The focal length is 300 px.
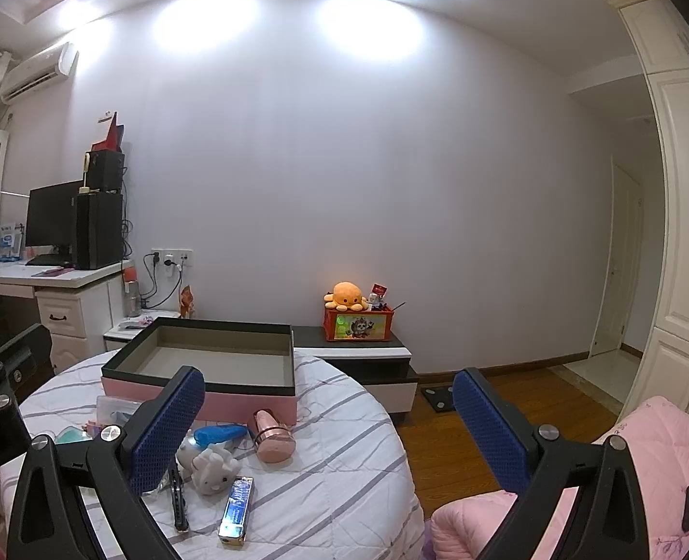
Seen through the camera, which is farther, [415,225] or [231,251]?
[415,225]

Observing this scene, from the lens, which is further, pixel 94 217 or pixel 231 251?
pixel 231 251

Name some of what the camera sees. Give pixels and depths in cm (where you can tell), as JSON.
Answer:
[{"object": "rose-gold cylinder", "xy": [271, 436], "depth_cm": 27.8}, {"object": "pink quilt", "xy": [665, 460]}, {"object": "white toy", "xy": [214, 474], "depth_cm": 21.9}, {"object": "orange toy box", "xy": [359, 323], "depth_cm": 144.7}, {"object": "white striped cloth", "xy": [332, 486], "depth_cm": 25.4}, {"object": "blue-and-gold box", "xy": [235, 510], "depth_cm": 19.4}]

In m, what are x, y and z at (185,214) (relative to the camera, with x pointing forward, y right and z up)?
(1.377, -0.830, 0.347)

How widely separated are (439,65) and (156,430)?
2.120 metres

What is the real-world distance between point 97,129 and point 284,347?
1.493m

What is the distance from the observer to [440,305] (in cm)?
176.6

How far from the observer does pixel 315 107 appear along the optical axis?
140.7cm

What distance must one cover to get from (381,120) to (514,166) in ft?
3.270

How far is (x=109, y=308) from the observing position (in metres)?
1.109

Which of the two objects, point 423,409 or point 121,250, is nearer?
point 121,250

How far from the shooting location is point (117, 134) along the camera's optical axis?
104.6cm

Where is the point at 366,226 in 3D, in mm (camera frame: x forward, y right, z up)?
(1584, 118, 288)

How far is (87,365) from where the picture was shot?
14.45 inches

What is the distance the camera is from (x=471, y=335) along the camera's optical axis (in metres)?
1.860

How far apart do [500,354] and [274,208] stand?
1.849 meters

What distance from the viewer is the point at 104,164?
99.0cm

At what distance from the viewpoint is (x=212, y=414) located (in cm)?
33.1
